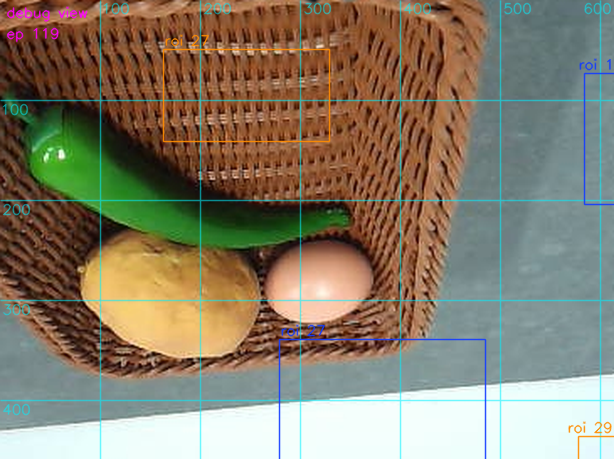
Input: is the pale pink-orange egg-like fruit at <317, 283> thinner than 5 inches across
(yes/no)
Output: Yes
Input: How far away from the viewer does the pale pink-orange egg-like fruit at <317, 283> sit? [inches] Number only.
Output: 15.6
